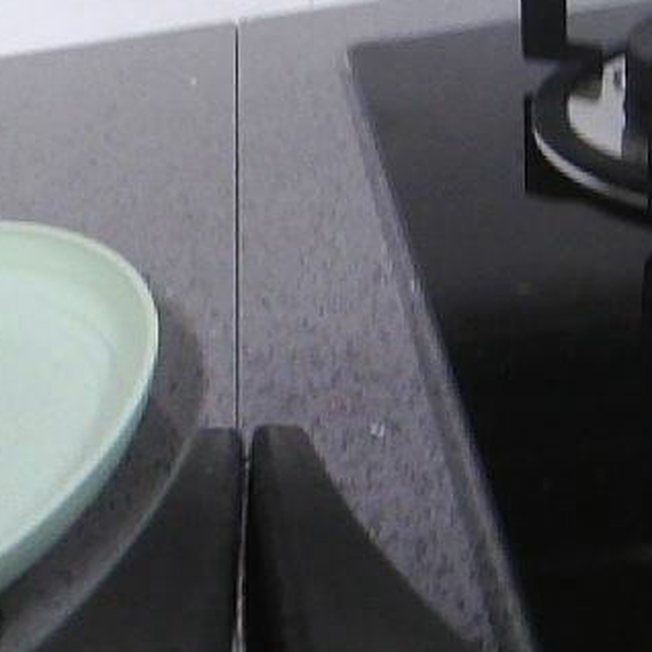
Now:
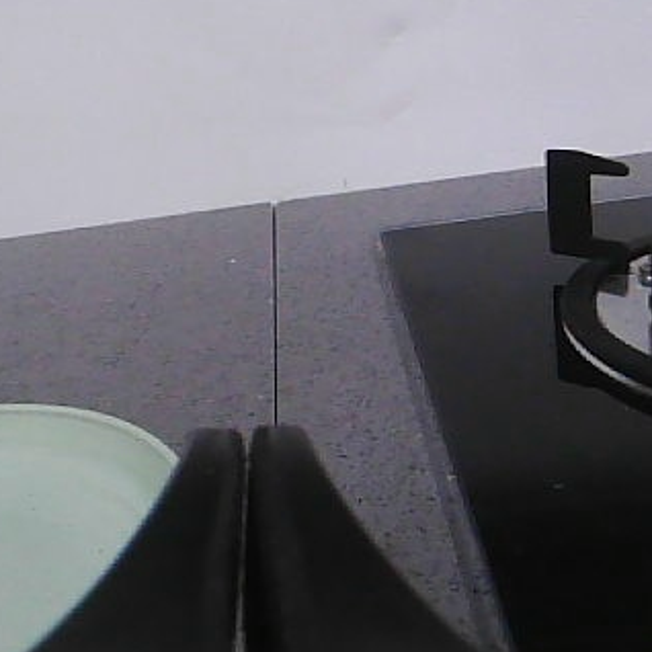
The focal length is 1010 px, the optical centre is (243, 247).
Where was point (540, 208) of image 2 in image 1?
[513, 16]
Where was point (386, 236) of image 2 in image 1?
[353, 51]
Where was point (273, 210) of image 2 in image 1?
[236, 27]
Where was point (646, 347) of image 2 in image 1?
[618, 151]
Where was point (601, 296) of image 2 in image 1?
[573, 100]
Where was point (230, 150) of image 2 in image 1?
out of view
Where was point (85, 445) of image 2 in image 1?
[37, 261]
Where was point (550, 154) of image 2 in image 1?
out of view
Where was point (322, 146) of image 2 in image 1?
out of view
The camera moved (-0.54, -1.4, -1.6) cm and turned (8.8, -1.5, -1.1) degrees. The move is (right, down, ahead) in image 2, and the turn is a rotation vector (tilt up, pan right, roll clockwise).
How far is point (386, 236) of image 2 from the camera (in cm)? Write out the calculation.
Match in image 1: (353, 51)
Lens distortion: small
Without the rotation = (353, 51) rotated by (-8.8, 1.5, 1.1) degrees = (380, 210)
Shift in y = 210 - 236 = -26 px
Pixels from centre = 210 - 247 = -37 px
Depth = (focal length * move down - pixels from centre * move ahead) / shift = (1010 * (-1.4) - (-37) * (-1.6)) / (-26) = (-1414 - 59.2) / (-26) = -1473.2 / (-26) = 56.7 cm
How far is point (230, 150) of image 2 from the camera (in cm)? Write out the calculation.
Match in image 1: out of view, so can't triangulate
Estimated depth ≈ 65.9 cm
